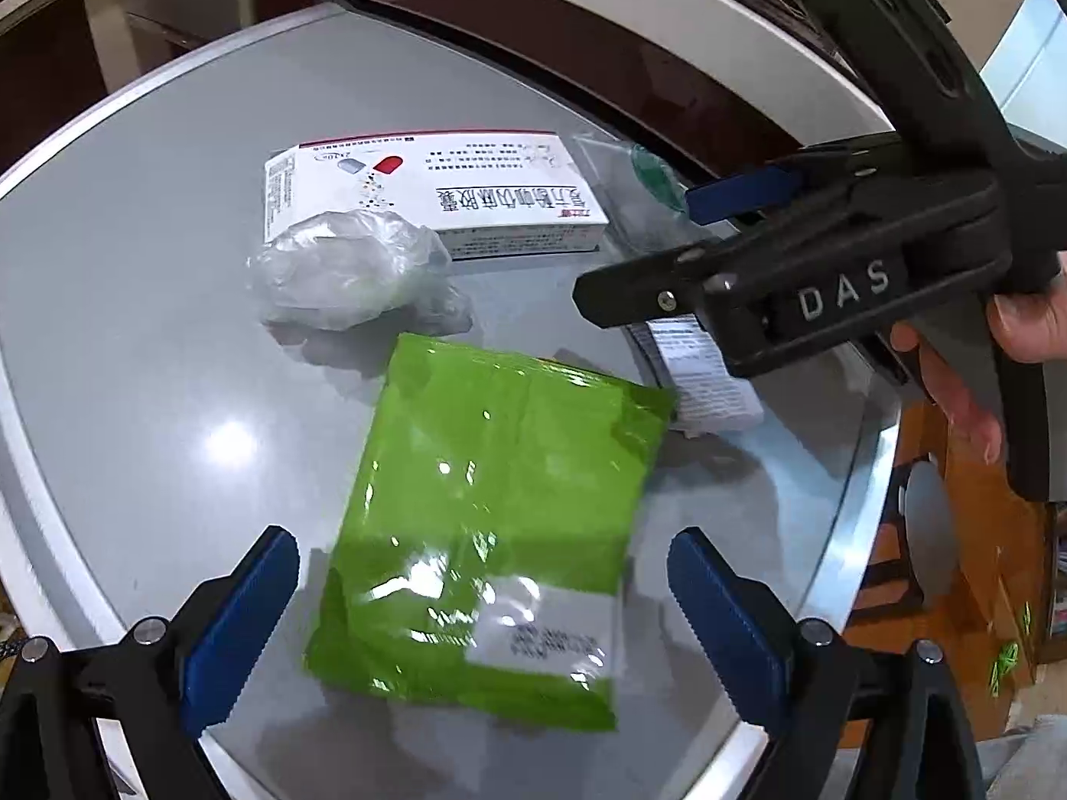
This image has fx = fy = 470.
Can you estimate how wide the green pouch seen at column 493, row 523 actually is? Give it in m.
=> Roughly 0.079 m.
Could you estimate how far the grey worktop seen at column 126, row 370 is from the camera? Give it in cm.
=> It's 14.4 cm away.
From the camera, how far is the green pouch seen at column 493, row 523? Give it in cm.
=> I'd say 12.3 cm.
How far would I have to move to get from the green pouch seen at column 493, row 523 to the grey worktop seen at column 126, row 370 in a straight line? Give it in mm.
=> Best guess: 150 mm.
